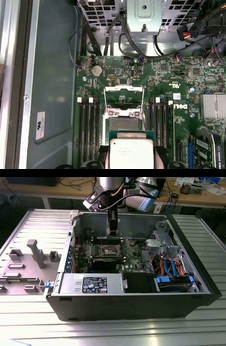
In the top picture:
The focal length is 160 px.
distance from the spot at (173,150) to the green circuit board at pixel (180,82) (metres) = 0.12
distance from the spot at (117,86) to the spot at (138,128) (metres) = 0.08
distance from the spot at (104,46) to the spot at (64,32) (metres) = 0.09
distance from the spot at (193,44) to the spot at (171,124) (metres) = 0.14
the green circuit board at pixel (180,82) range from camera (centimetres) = 28
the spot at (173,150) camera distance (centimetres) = 26
